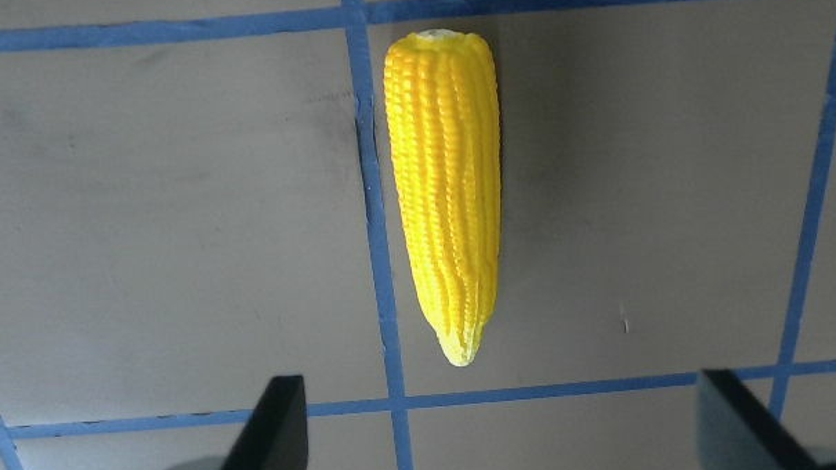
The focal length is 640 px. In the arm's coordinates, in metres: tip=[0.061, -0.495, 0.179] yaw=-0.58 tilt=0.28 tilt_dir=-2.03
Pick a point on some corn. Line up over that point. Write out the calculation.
Corn: pixel (445, 191)
Going straight down, the gripper lands at: (463, 176)
Gap right in the image ≈ -0.007 m
Gap up in the image ≈ -0.007 m
Image right, in the arm's axes = (cos(yaw), sin(yaw)) = (cos(-0.58), sin(-0.58)) = (0.836, -0.548)
Image up, in the arm's axes = (-sin(yaw), cos(yaw)) = (0.548, 0.836)
Move = gap right × image right + gap up × image up = -0.007 × (0.836, -0.548) + (-0.007) × (0.548, 0.836) = (-0.010, -0.002) m
Goal = tip + move = (0.061, -0.495) + (-0.010, -0.002) = (0.051, -0.497) m
Distance to move = √((-0.010)² + (-0.002)²) = 0.010 m
Already lined up (within 0.02 m)? 0.010 < 0.02, so yes
